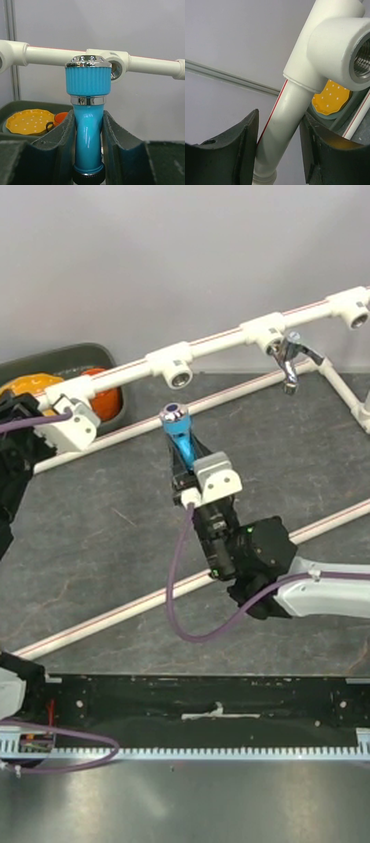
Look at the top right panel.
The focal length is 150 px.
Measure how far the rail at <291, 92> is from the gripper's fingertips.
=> 1.6 in
